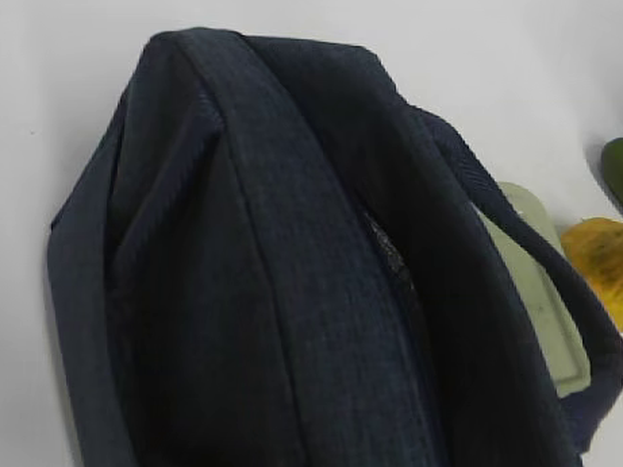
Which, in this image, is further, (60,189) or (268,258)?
(60,189)

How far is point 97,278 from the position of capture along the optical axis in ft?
1.02

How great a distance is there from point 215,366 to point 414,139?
11.0 centimetres

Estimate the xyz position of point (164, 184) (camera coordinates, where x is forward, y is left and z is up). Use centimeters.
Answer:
(27.0, 6.0, 2.0)

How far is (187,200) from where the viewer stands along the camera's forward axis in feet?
0.86

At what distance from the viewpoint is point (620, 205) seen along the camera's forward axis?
20.19 inches

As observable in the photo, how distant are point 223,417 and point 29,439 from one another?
0.507ft

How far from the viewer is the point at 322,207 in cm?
22.6

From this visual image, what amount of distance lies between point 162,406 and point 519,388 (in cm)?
14.6

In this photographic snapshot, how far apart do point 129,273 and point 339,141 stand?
0.377 ft

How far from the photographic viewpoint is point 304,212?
22.4 centimetres

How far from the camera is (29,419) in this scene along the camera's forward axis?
34.6 centimetres

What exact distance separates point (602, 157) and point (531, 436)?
0.37 m

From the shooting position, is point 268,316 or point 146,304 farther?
point 146,304

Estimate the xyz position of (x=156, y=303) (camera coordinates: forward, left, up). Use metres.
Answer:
(0.289, 0.067, -0.030)

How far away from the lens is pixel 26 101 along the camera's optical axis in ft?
1.35

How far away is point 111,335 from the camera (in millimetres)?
301

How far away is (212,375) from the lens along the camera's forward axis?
0.25 metres

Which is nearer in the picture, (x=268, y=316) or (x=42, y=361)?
(x=268, y=316)

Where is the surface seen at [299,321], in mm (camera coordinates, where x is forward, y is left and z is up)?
(208, 4, -27)

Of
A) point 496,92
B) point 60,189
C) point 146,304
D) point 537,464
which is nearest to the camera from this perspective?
point 537,464

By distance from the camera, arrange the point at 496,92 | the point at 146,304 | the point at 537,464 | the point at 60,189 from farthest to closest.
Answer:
1. the point at 496,92
2. the point at 60,189
3. the point at 146,304
4. the point at 537,464

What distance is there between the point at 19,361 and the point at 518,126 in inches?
15.11
